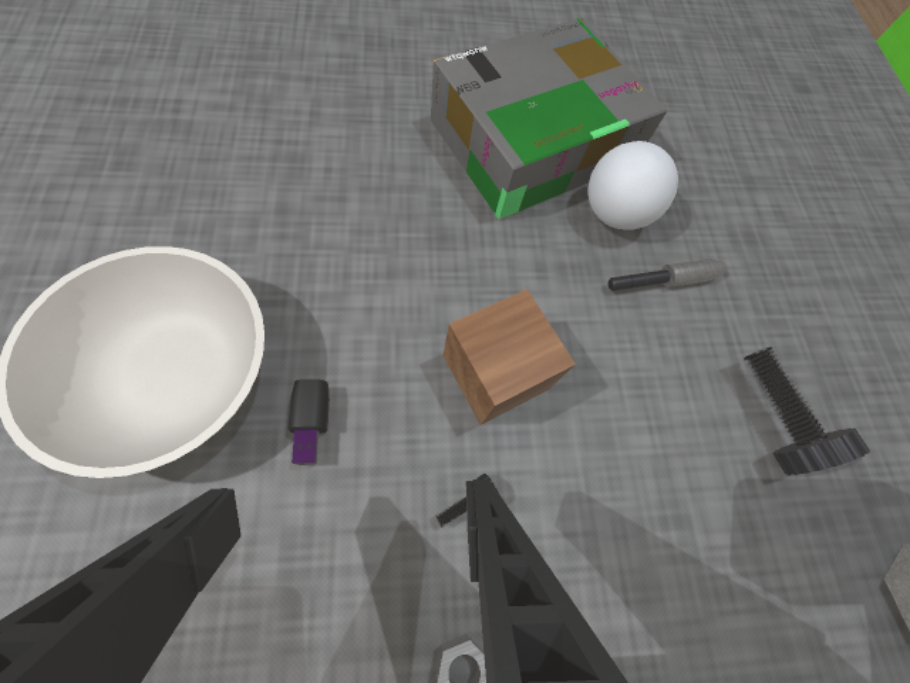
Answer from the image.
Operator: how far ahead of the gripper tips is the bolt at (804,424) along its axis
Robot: Approximately 5.7 cm
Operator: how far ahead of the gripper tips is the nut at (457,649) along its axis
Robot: Approximately 1.3 cm
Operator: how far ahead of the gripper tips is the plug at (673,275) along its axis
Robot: Approximately 10.2 cm
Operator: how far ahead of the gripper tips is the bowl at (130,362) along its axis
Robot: Approximately 6.4 cm
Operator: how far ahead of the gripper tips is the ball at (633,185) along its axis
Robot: Approximately 9.7 cm
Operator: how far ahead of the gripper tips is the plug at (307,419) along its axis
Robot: Approximately 4.8 cm
